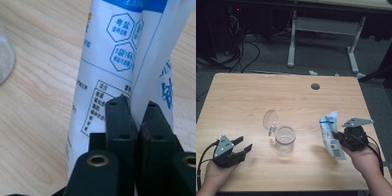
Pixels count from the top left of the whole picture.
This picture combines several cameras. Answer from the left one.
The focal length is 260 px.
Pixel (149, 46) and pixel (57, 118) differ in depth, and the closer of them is pixel (149, 46).
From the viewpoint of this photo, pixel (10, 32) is 0.283m away.
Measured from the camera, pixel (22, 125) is 0.231m away.
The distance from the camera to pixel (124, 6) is 0.113m.
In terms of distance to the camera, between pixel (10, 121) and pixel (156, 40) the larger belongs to pixel (10, 121).
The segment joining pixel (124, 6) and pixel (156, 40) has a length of 0.035m.
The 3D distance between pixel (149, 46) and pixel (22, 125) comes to 0.171m.
